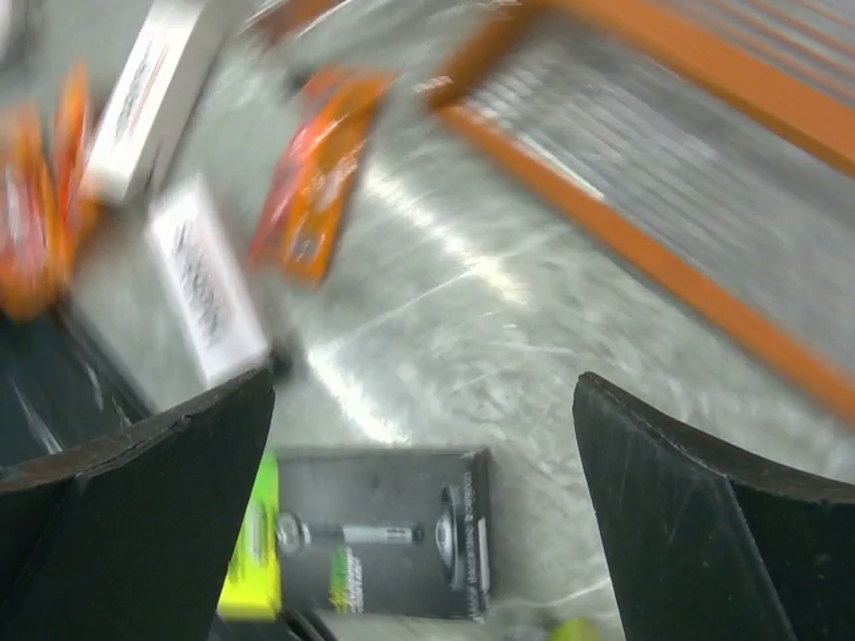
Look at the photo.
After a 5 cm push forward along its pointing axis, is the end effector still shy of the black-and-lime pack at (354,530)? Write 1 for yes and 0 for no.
0
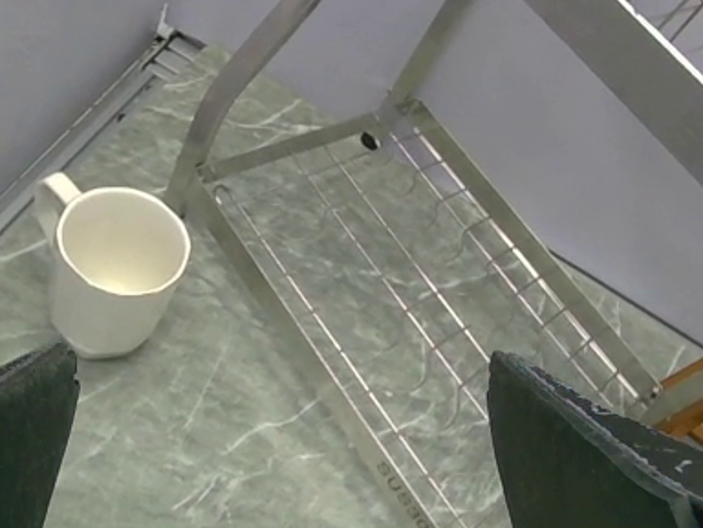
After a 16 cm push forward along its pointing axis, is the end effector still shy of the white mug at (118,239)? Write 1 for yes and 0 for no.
1
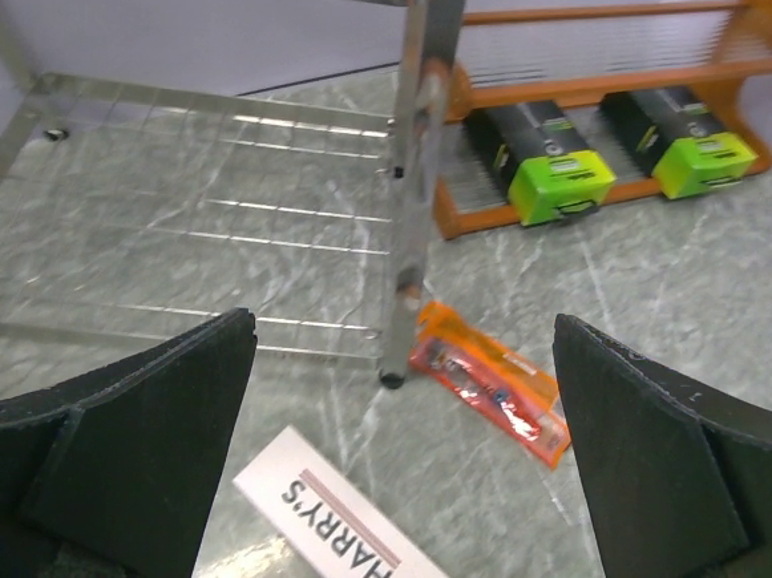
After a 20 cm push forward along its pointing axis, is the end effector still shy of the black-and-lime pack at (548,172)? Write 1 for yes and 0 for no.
1
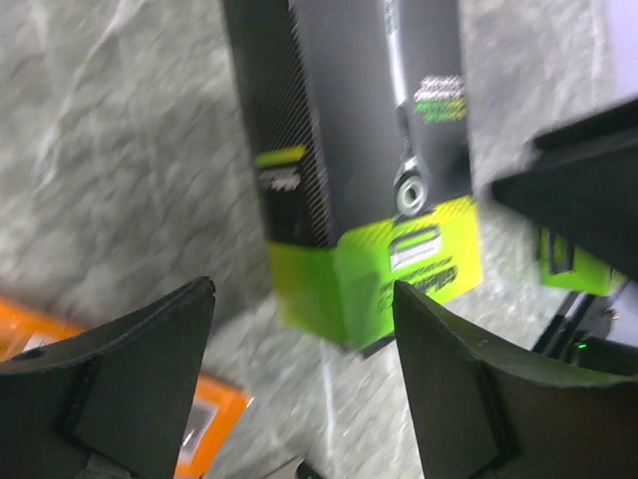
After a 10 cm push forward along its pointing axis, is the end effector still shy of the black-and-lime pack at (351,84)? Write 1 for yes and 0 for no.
0
